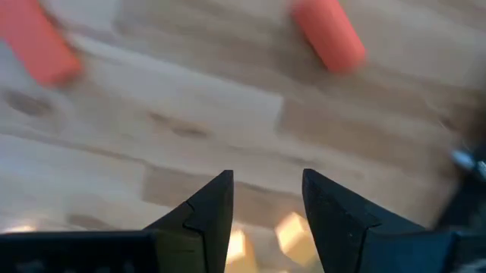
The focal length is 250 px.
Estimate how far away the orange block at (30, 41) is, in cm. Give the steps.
Actual size ≈ 3.3 cm
Endpoints: (15, 53), (53, 26)
Size in the image = √((53 − 15)² + (53 − 26)²) = 47 px
Distance = focal length × actual size / size in the image = 250 × 3.3 / 47 = 17.6 cm
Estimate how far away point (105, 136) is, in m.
0.213
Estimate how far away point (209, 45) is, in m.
0.194
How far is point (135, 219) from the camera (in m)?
0.241
